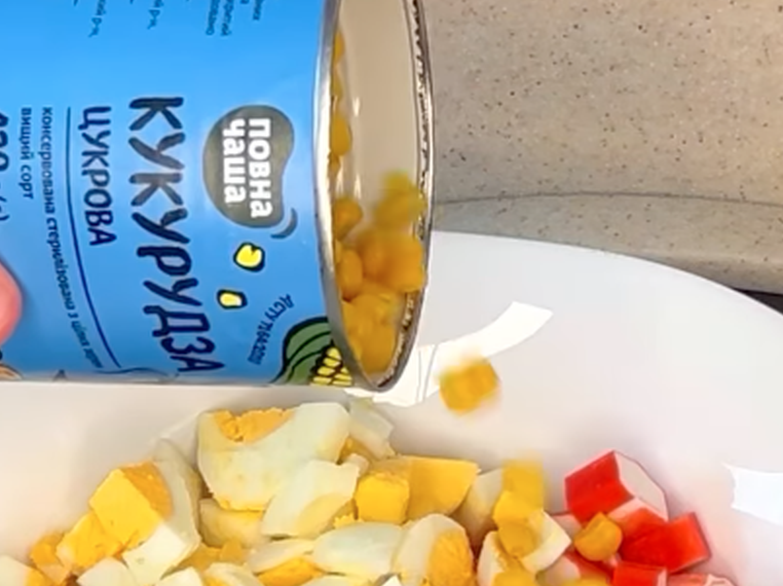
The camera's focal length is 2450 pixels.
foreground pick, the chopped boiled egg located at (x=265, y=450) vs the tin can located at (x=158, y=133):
tin can
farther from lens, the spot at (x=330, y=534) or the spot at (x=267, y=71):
spot at (x=330, y=534)
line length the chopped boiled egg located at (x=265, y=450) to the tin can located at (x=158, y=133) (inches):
5.0
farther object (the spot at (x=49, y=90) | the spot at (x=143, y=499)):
spot at (x=143, y=499)
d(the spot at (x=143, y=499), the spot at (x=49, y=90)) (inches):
4.6
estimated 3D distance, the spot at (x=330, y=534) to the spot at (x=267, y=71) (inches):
5.3
